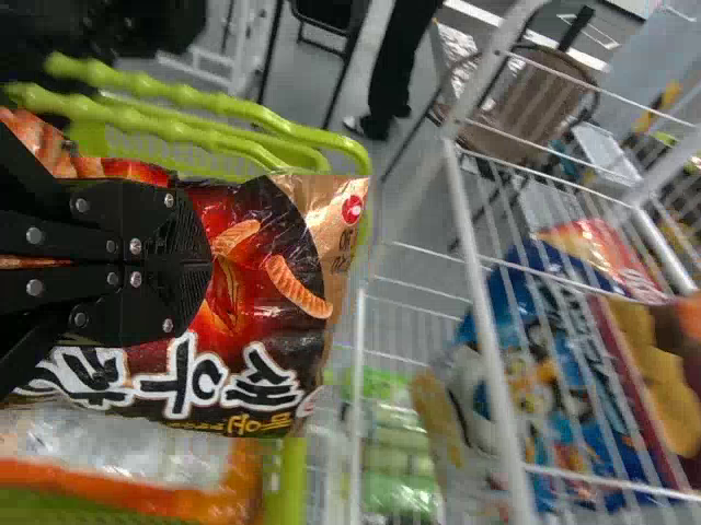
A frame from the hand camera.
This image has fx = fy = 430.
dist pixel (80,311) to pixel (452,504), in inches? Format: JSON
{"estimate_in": 19.0}

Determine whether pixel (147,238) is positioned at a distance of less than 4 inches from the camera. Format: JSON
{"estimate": false}

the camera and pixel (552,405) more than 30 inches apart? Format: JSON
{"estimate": false}

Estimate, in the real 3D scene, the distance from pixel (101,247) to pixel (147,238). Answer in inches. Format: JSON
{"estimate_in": 0.8}

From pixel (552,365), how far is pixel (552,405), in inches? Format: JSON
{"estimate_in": 1.5}

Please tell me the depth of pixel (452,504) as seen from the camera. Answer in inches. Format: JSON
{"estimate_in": 18.7}

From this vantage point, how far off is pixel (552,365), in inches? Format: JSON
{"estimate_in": 16.4}

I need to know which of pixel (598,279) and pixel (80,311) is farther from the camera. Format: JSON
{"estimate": "pixel (598,279)"}

